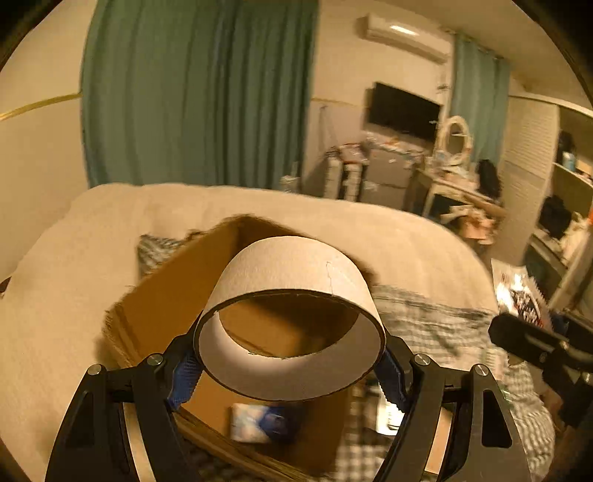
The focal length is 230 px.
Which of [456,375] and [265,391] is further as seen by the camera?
[265,391]

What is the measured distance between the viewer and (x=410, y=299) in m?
0.42

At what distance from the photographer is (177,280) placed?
0.818 feet

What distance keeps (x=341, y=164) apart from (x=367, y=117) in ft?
2.12

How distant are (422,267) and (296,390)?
1.613 feet

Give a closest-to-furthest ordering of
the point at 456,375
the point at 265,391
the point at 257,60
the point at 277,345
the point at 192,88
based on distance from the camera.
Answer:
the point at 456,375 → the point at 265,391 → the point at 277,345 → the point at 192,88 → the point at 257,60

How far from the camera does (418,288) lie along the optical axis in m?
0.44

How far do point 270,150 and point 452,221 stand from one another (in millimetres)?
1804

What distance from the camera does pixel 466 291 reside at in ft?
1.40

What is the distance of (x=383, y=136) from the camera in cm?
182.6

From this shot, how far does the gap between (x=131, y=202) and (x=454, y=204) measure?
7.356 ft

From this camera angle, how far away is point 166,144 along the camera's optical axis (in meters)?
1.26

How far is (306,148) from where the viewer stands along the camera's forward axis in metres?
2.02

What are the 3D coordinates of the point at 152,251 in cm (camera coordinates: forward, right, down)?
(42.2, -28.7, -0.3)

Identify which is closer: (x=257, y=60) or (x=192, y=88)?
(x=192, y=88)

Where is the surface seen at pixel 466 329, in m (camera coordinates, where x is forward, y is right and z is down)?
(0.372, 0.398, 0.170)

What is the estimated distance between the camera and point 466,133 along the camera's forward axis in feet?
5.05

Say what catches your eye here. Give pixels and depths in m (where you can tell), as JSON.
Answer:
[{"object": "open brown cardboard box", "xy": [156, 308], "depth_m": 0.221}, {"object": "small blue-and-white packet", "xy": [263, 423]}, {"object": "cream blanket", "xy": [56, 278]}, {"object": "wide beige cardboard tape ring", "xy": [293, 286]}, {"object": "grey checked cover", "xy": [426, 319], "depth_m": 0.384}]
